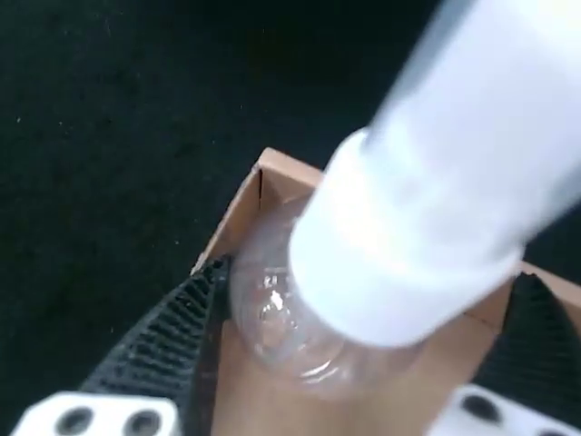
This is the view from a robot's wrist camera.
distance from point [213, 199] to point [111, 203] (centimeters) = 4.2
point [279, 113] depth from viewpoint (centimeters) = 18.9
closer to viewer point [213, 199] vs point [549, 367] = point [549, 367]
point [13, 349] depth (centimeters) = 15.4
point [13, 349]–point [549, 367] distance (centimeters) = 17.1
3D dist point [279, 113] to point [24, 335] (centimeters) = 13.6
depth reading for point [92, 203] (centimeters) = 17.2
